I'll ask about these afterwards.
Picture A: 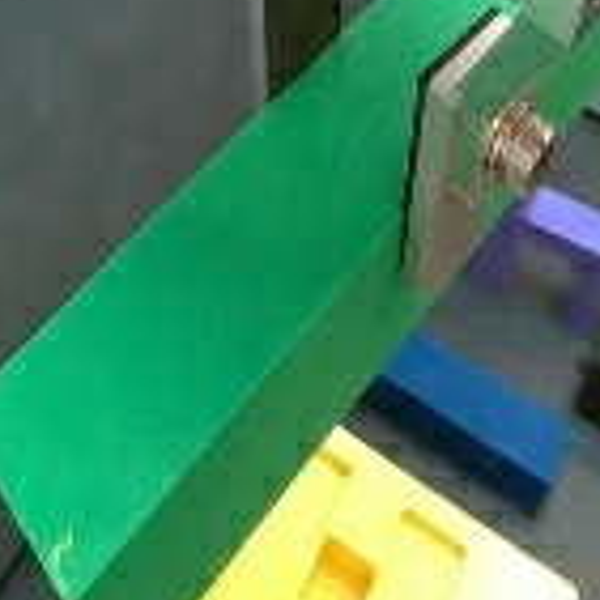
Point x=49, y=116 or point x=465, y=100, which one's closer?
point x=465, y=100
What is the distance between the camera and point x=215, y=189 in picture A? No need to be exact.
Around 6 in.
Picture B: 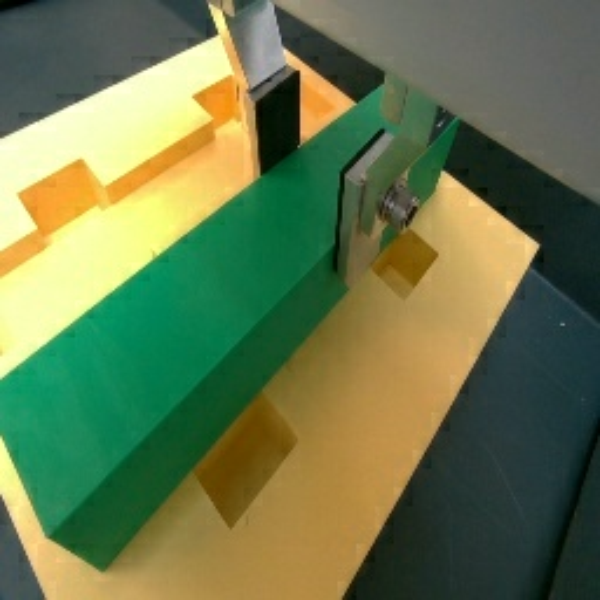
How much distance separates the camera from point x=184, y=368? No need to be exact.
I'd estimate 4 in.
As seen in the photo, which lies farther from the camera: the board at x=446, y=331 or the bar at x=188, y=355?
The board is the farther one.
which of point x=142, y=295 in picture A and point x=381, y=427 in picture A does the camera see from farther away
Point x=381, y=427 in picture A.
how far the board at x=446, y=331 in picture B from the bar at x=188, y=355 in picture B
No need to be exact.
Straight line: 4 in.
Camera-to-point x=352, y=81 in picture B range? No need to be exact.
12 in from the camera.
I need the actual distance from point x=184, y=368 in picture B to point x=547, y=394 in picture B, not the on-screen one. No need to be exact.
~8 in
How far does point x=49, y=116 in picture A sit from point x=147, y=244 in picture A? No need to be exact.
Around 13 in, point to point.
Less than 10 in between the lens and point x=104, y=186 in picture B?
Yes
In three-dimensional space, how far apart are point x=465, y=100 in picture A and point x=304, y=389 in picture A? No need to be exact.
Close to 2 in.
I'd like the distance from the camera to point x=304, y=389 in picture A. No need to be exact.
Somewhere near 6 in.
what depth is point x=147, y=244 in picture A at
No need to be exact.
Point x=147, y=244 in picture A sits about 6 in away.
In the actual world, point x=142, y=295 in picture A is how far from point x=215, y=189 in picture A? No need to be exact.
I get 1 in.
